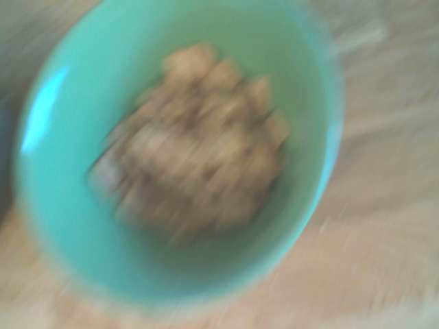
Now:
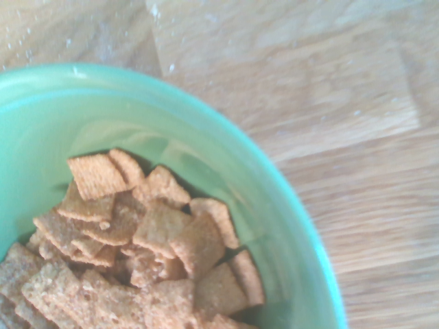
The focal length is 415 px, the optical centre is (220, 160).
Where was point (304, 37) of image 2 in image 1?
out of view
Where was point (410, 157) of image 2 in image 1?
[377, 61]
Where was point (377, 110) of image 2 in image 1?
[355, 33]
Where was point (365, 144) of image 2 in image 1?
[348, 54]
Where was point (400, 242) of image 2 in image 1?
[372, 113]
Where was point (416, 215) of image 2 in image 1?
[382, 96]
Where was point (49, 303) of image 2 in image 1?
[144, 153]
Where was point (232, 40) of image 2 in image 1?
out of view
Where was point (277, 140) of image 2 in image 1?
hidden
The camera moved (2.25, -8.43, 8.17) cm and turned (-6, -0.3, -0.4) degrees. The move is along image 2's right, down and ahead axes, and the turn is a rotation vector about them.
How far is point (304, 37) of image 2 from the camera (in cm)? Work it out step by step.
Same point in image 1: out of view, so can't triangulate
Depth ≈ 17.3 cm
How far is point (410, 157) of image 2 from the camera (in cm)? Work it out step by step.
Same point in image 1: (377, 61)
Lens distortion: small
Corrected for the turn = (377, 61) rotated by (6, 0.3, 0.4) degrees = (385, 15)
Shift in y = 15 − 157 = -142 px
Pixels from centre = 15 − 160 = -145 px
Depth = (focal length × move down − pixels from centre × move ahead) ÷ shift = (415 × (-8.43) − (-145) × 8.17) ÷ (-142) = (-3498.45 − (-1184.65)) ÷ (-142) = -2313.8 ÷ (-142) = 16.3 cm
